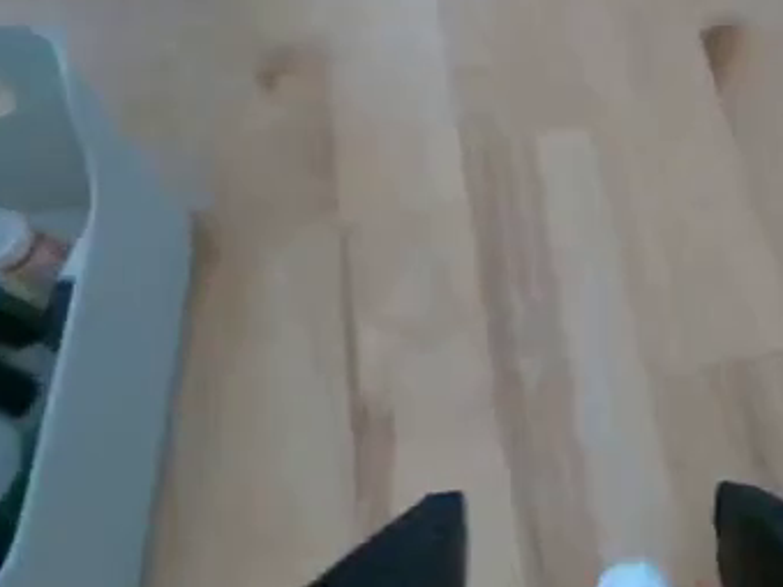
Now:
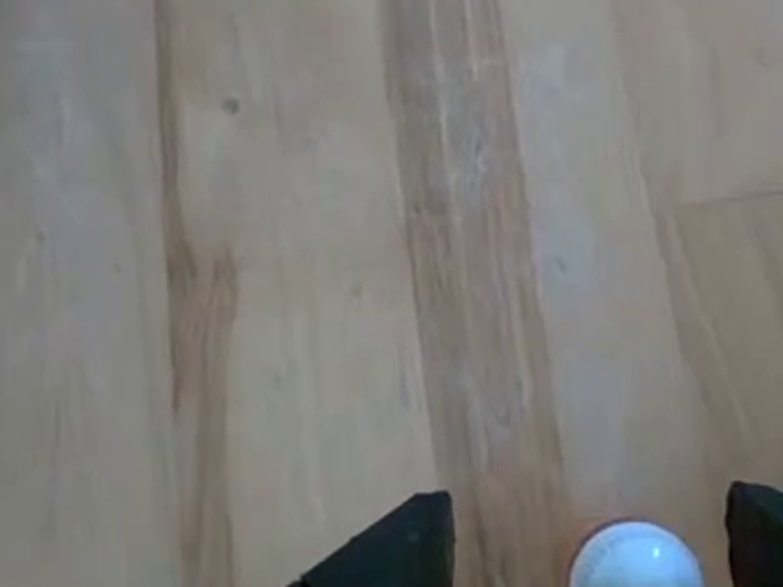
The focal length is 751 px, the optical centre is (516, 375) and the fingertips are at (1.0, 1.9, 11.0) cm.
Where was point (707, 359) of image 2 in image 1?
[687, 474]
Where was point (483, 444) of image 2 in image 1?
[548, 530]
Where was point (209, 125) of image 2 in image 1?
[375, 336]
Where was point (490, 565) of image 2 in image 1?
out of view
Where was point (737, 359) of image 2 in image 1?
[706, 474]
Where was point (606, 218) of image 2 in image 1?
[620, 386]
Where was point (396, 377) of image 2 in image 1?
[492, 490]
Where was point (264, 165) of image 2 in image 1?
[409, 358]
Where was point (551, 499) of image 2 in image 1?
[593, 565]
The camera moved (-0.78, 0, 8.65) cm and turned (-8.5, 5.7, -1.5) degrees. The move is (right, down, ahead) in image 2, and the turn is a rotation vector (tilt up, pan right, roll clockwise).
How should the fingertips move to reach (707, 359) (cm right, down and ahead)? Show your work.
Same point in image 1: (687, 474)
Lens distortion: small
Without the rotation = (687, 474) rotated by (8.5, -5.7, 1.5) degrees = (608, 365)
Parallax in x = 608 - 707 = -99 px
Pixels from centre = 608 - 516 = 92 px
Depth = (focal length * move right - pixels from centre * move ahead) / parallax = (751 * (-0.78) - 92 * 8.65) / (-99) = (-585.78 - 795.8) / (-99) = -1381.58 / (-99) = 14.0 cm
Right of the camera = (x - centre x) * depth / focal length = (707 - 516) * 14.0 / 751 = 3.6 cm
Down from the camera = (y - centre y) * depth / focal length = (359 - 375) * 14.0 / 751 = -0.3 cm
From the fingertips = (right, down, depth) - fingertips = (3.6, -0.3, 14.0) - (1.0, 1.9, 11.0) = (2.6, -2.2, 3.0) cm
Between the fingers? no
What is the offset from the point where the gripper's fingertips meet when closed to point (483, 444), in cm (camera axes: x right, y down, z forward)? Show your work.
Same point in image 1: (548, 530)
Lens distortion: small
Without the rotation = (548, 530) rotated by (8.5, -5.7, 1.5) degrees = (471, 416)
Parallax in y = 416 - 444 = -28 px
Pixels from centre = 416 - 375 = 41 px
Depth = (focal length * move down - pixels from centre * move ahead) / parallax = (751 * 0 - 41 * 8.65) / (-28) = (0 - 354.65) / (-28) = -354.65 / (-28) = 12.7 cm
Right of the camera = (x - centre x) * depth / focal length = (483 - 516) * 12.7 / 751 = -0.6 cm
Down from the camera = (y - centre y) * depth / focal length = (444 - 375) * 12.7 / 751 = 1.2 cm
From the fingertips = (right, down, depth) - fingertips = (-0.6, 1.2, 12.7) - (1.0, 1.9, 11.0) = (-1.6, -0.7, 1.7) cm
Between the fingers? no
